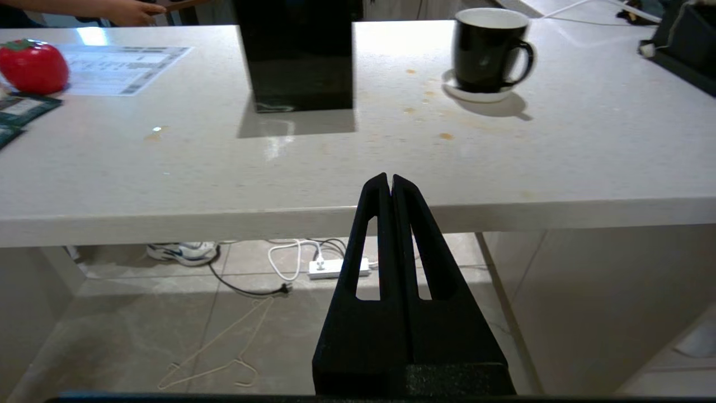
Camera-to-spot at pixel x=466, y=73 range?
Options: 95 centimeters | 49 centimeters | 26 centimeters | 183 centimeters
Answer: 49 centimeters
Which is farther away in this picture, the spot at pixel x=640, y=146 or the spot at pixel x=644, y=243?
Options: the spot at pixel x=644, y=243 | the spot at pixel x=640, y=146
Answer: the spot at pixel x=644, y=243
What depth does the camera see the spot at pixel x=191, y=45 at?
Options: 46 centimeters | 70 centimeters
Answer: 70 centimeters
